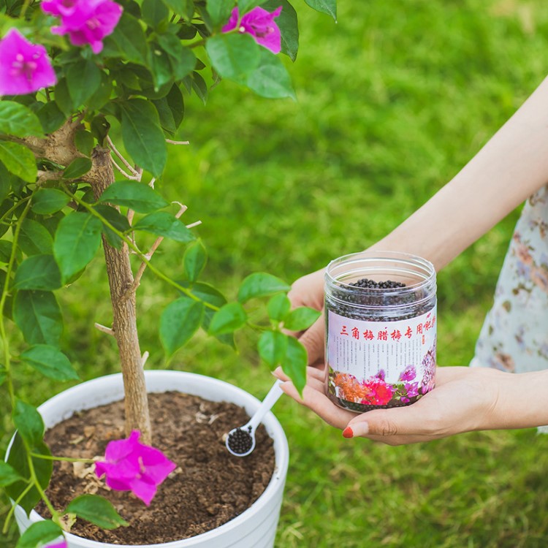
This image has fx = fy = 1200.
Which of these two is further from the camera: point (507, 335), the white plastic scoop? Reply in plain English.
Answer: Between point (507, 335) and the white plastic scoop, the more distant from the lens is point (507, 335).
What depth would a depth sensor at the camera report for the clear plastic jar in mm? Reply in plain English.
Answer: The range from the camera to the clear plastic jar is 902 millimetres.
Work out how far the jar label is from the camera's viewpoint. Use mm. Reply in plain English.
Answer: The photo places the jar label at a depth of 912 millimetres.
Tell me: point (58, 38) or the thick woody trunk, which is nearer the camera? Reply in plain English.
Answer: Looking at point (58, 38) and the thick woody trunk, the camera sits closer to point (58, 38).
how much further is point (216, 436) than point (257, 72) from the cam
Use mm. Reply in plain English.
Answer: With point (257, 72) set to zero depth, point (216, 436) sits at 308 millimetres.
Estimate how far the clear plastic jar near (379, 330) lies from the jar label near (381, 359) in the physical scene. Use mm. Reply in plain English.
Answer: The real-world distance between the jar label near (381, 359) and the clear plastic jar near (379, 330) is approximately 25 millimetres.
